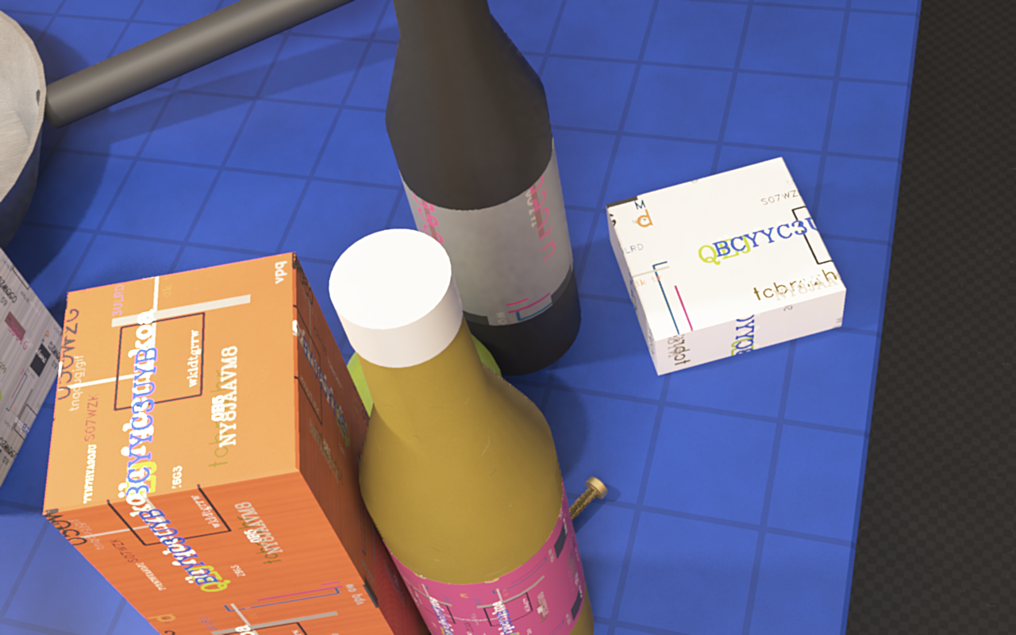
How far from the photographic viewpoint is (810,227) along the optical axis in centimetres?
55.2

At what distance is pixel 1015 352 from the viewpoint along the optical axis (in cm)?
158.6

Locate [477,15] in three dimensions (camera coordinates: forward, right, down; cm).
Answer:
(42.2, -1.0, -10.0)

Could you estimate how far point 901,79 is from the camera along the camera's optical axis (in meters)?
0.632

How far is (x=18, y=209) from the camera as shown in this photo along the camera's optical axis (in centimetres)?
64.2

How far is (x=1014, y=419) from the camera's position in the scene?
1.534 m

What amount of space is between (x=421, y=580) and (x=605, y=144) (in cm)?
30.3

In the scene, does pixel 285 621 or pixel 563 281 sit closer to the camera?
pixel 285 621

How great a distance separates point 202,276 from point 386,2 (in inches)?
15.64

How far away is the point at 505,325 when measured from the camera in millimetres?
532

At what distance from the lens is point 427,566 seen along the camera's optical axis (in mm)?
380

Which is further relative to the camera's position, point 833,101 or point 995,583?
point 995,583

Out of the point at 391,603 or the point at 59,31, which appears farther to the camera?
the point at 59,31

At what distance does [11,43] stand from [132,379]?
1.372 feet

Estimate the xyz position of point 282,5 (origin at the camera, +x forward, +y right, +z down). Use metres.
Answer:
(0.629, -0.111, -0.154)

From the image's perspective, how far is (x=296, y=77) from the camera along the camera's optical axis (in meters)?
0.694

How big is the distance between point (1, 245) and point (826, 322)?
0.405 m
